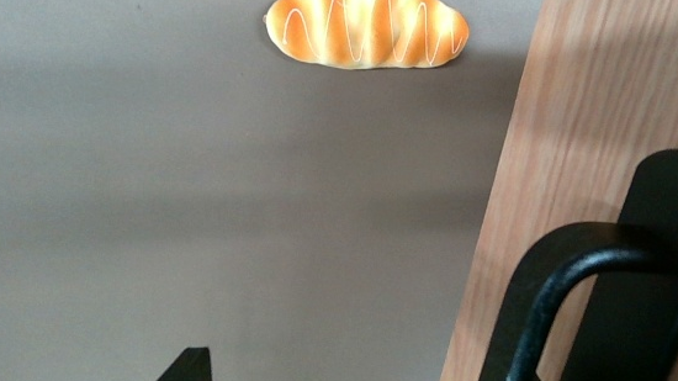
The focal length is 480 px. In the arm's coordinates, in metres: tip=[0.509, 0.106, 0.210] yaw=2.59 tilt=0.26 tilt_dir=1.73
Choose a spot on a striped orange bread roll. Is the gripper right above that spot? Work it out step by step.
Striped orange bread roll: at (363, 19)
Spot straight below the gripper: (318, 149)
Error right in the image ~ 0.031 m
Error up in the image ~ 0.094 m
Image right, in the arm's axes = (cos(yaw), sin(yaw)) = (cos(2.59), sin(2.59)) = (-0.852, 0.524)
Image up, in the arm's axes = (-sin(yaw), cos(yaw)) = (-0.524, -0.852)
Move = error right * image right + error up * image up = 0.031 * (-0.852, 0.524) + 0.094 * (-0.524, -0.852) = (-0.076, -0.064) m
Goal = tip + move = (0.509, 0.106) + (-0.076, -0.064) = (0.433, 0.042) m
Distance to move = sqrt((-0.076)**2 + (-0.064)**2) = 0.099 m
Lined up (within 0.02 m)? 0.099 >= 0.02, so no
